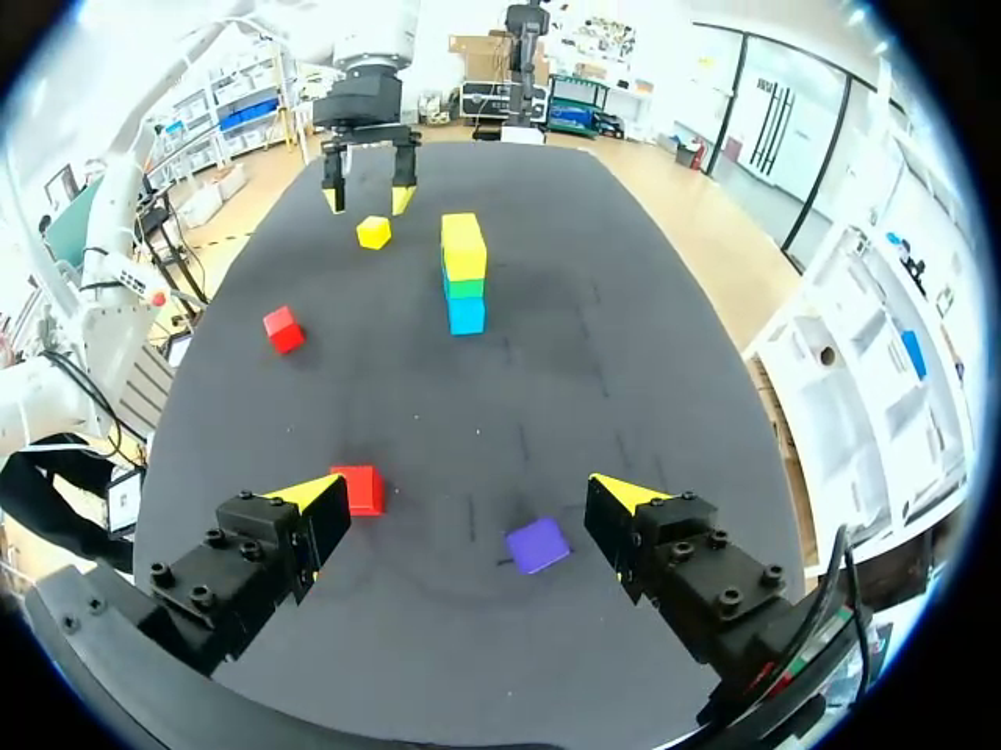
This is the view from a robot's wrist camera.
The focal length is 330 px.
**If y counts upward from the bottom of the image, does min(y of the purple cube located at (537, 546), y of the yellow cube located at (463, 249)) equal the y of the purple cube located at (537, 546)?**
Yes

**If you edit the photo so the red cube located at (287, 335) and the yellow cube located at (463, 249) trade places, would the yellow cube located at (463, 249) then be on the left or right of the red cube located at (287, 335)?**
Left

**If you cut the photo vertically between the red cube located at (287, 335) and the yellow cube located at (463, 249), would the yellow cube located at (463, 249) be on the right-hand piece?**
Yes

